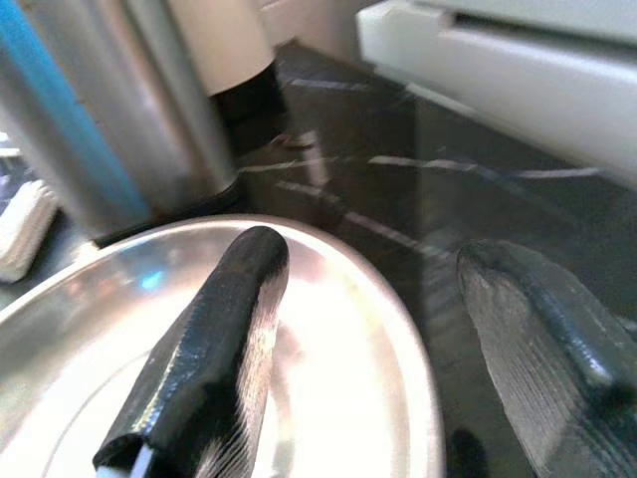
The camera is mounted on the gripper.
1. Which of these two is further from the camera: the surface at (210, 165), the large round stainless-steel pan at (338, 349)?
The surface at (210, 165).
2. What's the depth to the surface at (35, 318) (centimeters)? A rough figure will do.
~18 cm.
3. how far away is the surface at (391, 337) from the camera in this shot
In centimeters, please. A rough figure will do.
~13 cm.
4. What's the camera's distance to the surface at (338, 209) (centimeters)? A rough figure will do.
~24 cm.
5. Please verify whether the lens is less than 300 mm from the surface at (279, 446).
Yes.
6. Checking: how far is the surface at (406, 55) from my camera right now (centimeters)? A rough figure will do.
~40 cm.
